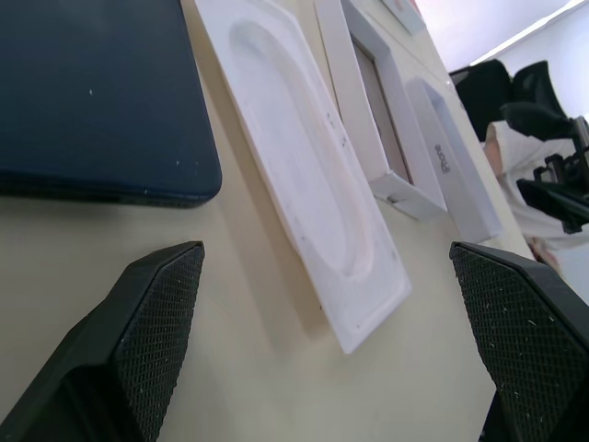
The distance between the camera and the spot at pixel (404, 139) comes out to 31.6cm.
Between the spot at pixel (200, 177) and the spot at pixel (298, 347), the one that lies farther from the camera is the spot at pixel (298, 347).
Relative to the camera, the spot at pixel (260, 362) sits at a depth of 11.5cm.
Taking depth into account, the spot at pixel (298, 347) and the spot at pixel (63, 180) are 9.1cm apart.
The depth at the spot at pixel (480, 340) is 8.5cm.
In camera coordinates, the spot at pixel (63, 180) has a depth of 7.9cm.
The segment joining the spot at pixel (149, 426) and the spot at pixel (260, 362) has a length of 5.2cm.
